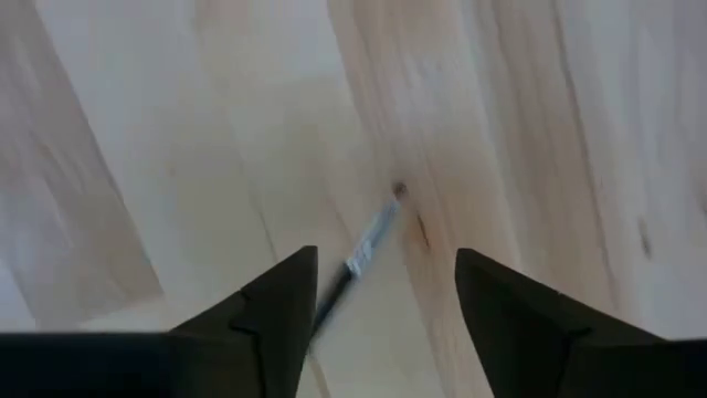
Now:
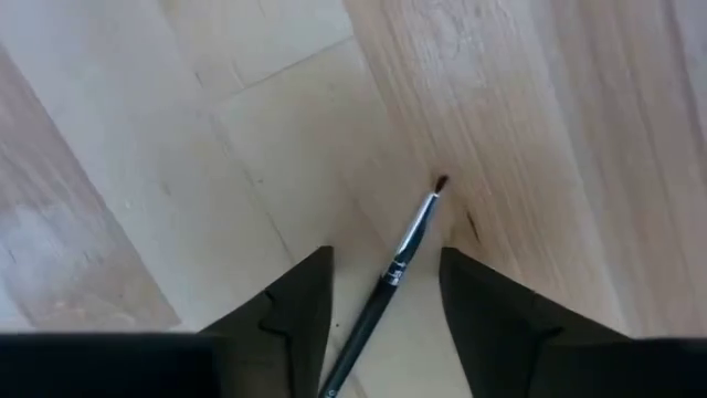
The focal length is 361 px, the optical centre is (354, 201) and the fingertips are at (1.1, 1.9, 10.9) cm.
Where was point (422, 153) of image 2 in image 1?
[385, 161]
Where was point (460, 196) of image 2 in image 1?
[413, 201]
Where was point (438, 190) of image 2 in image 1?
[397, 196]
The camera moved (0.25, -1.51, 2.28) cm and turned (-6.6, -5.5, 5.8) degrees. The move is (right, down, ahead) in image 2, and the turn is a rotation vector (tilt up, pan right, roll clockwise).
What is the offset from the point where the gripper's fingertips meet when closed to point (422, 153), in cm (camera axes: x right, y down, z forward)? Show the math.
Match in image 1: (385, 161)
Lens distortion: small
With the camera's turn undone = (385, 161) rotated by (6.6, 5.5, -5.8) degrees = (415, 113)
Disparity in y = 113 − 153 = -40 px
Pixels from centre = 113 − 201 = -88 px
Depth = (focal length × move down − pixels from centre × move ahead) / disparity = (361 × (-1.51) − (-88) × 2.28) / (-40) = (-545.11 − (-200.64)) / (-40) = -344.47 / (-40) = 8.6 cm
Right of the camera = (x − centre x) × depth / focal length = (422 − 354) × 8.6 / 361 = 1.6 cm
Down from the camera = (y − centre y) × depth / focal length = (153 − 201) × 8.6 / 361 = -1.1 cm
Offset = (right, down, depth) − fingertips = (1.6, -1.1, 8.6) − (1.1, 1.9, 10.9) = (0.5, -3.0, -2.3) cm
Would the fingertips close on that exact spot? no
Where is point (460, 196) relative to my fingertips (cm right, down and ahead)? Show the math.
Match in image 1: (413, 201)
Lens distortion: small
With the camera's turn undone = (413, 201) rotated by (6.6, 5.5, -5.8) degrees = (447, 151)
Disparity in y = 151 − 196 = -45 px
Pixels from centre = 151 − 201 = -50 px
Depth = (focal length × move down − pixels from centre × move ahead) / disparity = (361 × (-1.51) − (-50) × 2.28) / (-45) = (-545.11 − (-114)) / (-45) = -431.11 / (-45) = 9.6 cm
Right of the camera = (x − centre x) × depth / focal length = (460 − 354) × 9.6 / 361 = 2.8 cm
Down from the camera = (y − centre y) × depth / focal length = (196 − 201) × 9.6 / 361 = -0.1 cm
Offset = (right, down, depth) − fingertips = (2.8, -0.1, 9.6) − (1.1, 1.9, 10.9) = (1.7, -2.0, -1.3) cm
Would the fingertips close on that exact spot? no
